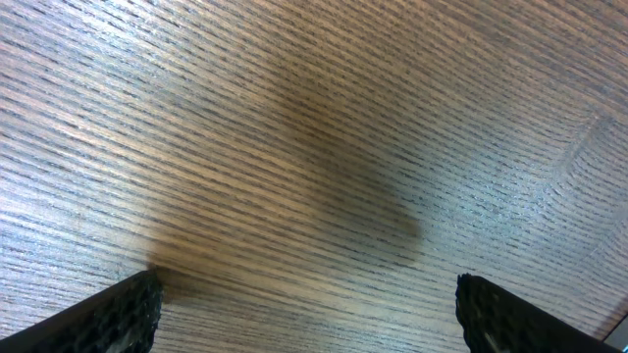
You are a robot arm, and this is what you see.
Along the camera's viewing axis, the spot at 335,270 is 10.7 centimetres out.
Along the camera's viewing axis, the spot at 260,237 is 9.9 centimetres out.
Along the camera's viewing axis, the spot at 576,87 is 9.9 centimetres out.
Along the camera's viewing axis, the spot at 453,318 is 12.2 centimetres out.
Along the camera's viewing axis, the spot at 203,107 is 8.5 centimetres out.
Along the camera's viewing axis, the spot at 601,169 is 11.0 centimetres out.
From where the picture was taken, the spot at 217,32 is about 8.0 centimetres away.
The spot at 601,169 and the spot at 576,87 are 3.3 centimetres apart.
